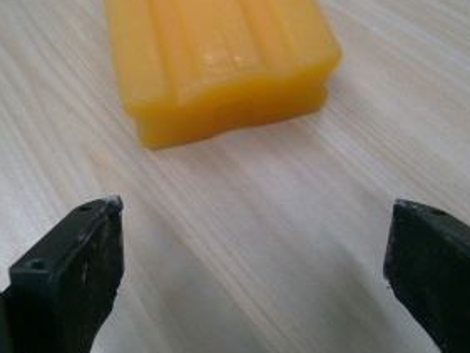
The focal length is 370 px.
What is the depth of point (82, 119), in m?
0.15
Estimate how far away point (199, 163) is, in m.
0.14
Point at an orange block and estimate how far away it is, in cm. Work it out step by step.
Pixel: (216, 54)
Edge pixels: (116, 72), (334, 34)
Size in pixels = sqrt((334 - 116)^2 + (72 - 34)^2) = 221 px
True size: about 7.4 cm
Distance from the camera = focal length * true size / size in pixels = 370 * 7.4 / 221 = 12.4 cm
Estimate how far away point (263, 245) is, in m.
0.13
